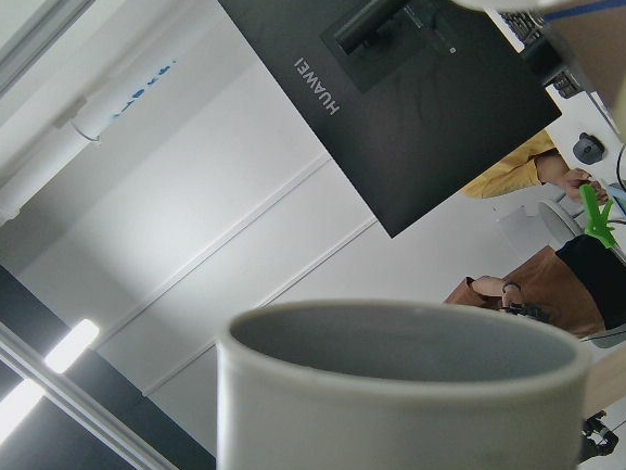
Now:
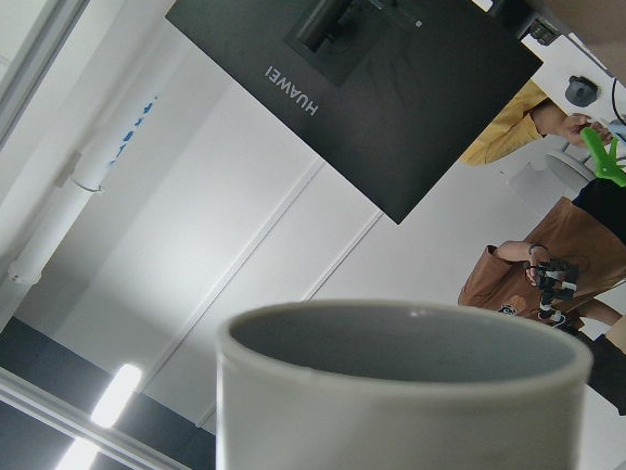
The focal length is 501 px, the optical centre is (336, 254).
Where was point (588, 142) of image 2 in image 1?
[584, 199]
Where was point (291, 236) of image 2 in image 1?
[278, 227]
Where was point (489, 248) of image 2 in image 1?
[468, 279]
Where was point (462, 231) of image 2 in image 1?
[445, 258]
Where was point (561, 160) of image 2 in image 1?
[553, 210]
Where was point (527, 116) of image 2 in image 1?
[531, 161]
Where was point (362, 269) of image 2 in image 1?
[341, 274]
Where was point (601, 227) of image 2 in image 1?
[578, 282]
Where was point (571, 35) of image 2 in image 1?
[593, 94]
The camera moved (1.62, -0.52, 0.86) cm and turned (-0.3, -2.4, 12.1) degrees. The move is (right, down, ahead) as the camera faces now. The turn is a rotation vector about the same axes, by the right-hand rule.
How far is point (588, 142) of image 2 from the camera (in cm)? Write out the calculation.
In image 1: (584, 199)
Lens distortion: small
With the camera's turn undone = (584, 199) rotated by (0.3, 2.4, -12.1) degrees = (593, 141)
Parallax in x = 593 − 588 = 5 px, too small to triangulate
Estimated depth ≈ 121.8 cm
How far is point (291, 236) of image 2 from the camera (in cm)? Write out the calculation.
In image 1: (278, 227)
Lens distortion: small
With the camera's turn undone = (278, 227) rotated by (0.3, 2.4, -12.1) degrees = (294, 235)
Parallax in x = 294 − 291 = 3 px, too small to triangulate
Estimated depth ≈ 276.2 cm
